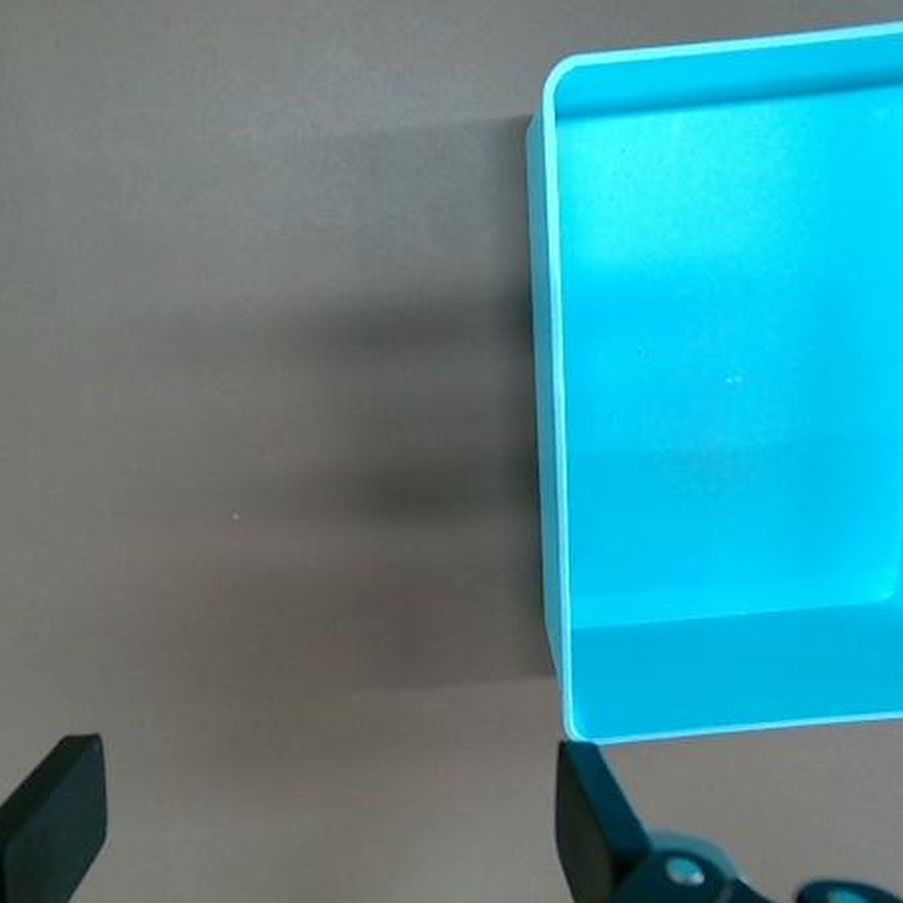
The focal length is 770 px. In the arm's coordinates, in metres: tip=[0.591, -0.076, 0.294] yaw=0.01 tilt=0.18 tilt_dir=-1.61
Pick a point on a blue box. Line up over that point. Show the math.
Blue box: pixel (742, 398)
Spot straight below the gripper: (368, 437)
Error right in the picture ≈ 0.215 m
Error up in the picture ≈ 0.020 m
Picture right, in the arm's axes = (cos(yaw), sin(yaw)) = (cos(0.01), sin(0.01)) = (1.000, 0.010)
Picture up, in the arm's axes = (-sin(yaw), cos(yaw)) = (-0.010, 1.000)
Move = error right * picture right + error up * picture up = 0.215 * (1.000, 0.010) + 0.020 * (-0.010, 1.000) = (0.215, 0.022) m
New position = tip + move = (0.591, -0.076) + (0.215, 0.022) = (0.806, -0.054) m
Length of the move = sqrt(0.215^2 + 0.022^2) = 0.216 m
Lined up before the move (within 0.02 m)? 0.216 >= 0.02, so no
